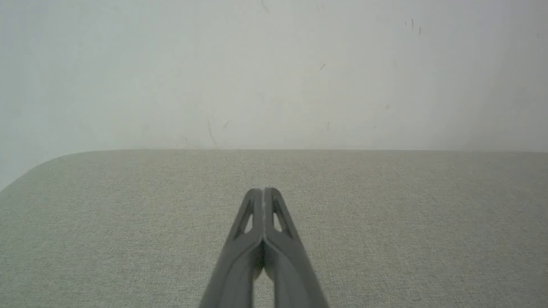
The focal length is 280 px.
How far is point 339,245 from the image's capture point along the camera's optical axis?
27.2cm

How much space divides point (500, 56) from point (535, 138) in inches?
10.56

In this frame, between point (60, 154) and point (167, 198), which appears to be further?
point (60, 154)

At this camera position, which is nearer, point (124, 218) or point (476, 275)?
point (476, 275)

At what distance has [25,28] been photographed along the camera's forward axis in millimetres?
492

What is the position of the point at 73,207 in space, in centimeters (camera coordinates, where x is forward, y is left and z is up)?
(33.4, 24.7, -6.6)

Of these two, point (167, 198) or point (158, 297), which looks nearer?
point (158, 297)

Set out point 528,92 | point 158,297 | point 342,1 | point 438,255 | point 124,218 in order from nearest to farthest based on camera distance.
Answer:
1. point 158,297
2. point 438,255
3. point 124,218
4. point 342,1
5. point 528,92

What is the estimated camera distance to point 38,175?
16.48 inches

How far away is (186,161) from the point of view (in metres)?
0.440

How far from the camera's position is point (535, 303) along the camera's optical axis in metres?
0.223

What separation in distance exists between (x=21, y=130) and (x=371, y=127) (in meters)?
0.789

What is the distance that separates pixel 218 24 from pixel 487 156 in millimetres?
514

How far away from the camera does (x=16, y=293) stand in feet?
0.753

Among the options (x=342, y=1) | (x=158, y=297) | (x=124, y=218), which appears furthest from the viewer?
(x=342, y=1)

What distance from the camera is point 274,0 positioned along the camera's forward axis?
1.616 ft

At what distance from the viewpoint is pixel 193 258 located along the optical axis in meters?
0.260

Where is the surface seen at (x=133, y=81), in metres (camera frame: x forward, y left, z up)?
(0.555, 0.284, 0.147)

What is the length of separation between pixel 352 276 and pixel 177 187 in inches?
9.57

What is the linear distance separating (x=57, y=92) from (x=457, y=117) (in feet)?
2.848

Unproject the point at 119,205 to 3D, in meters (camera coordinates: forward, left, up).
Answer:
(0.334, 0.188, -0.063)

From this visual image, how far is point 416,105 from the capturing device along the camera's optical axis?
60.9 centimetres

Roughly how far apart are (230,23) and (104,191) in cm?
35.7
